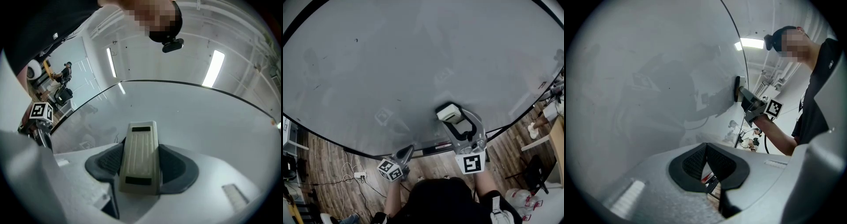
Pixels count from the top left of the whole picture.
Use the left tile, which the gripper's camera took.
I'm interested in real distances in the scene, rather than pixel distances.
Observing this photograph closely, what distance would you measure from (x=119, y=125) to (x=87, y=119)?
18.5cm

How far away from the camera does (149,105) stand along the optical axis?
211 millimetres

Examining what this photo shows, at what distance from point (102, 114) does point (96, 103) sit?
15.4cm

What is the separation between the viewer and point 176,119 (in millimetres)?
151

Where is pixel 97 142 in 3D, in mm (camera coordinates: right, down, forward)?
(-114, 82, 150)

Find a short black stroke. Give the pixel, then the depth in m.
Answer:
(117, 138), 0.151 m

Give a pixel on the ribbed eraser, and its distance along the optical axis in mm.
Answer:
[140, 157], 80 mm

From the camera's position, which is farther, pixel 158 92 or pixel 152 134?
pixel 158 92

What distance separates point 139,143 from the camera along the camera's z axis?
93 millimetres

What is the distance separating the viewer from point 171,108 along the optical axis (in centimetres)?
18.1

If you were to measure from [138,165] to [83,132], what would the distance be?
0.757 ft

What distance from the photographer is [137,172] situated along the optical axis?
66 millimetres

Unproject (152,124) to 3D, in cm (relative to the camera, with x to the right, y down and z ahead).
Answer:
(2.0, 2.0, 10.8)

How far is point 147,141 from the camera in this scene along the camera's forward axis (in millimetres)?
94

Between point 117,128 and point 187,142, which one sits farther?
point 117,128

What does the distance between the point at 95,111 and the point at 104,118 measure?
0.104 m

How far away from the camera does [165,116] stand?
0.540 feet

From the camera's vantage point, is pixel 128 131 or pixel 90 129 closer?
pixel 128 131

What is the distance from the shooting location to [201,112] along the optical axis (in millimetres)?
147
